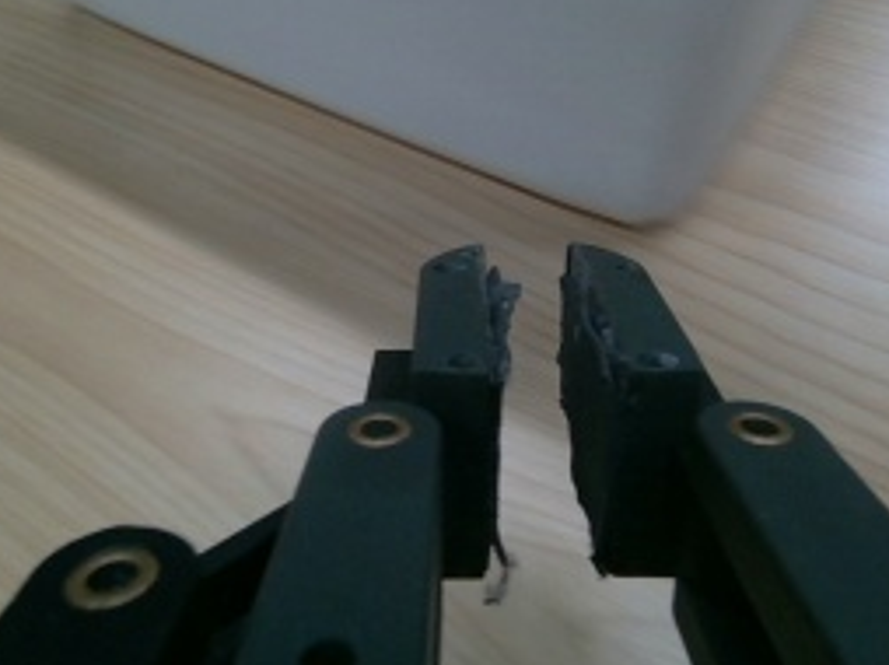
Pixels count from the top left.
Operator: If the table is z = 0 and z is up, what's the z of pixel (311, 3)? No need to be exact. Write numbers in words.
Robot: Thirty-six millimetres.
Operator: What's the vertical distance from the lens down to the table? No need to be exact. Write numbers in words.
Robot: One hundred thirty-two millimetres.
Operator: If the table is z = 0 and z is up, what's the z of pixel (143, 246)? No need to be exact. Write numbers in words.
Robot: Zero millimetres.
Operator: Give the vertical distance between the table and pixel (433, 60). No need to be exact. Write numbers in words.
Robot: Thirty-one millimetres.
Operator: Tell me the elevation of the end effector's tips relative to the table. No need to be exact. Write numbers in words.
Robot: Forty-two millimetres.
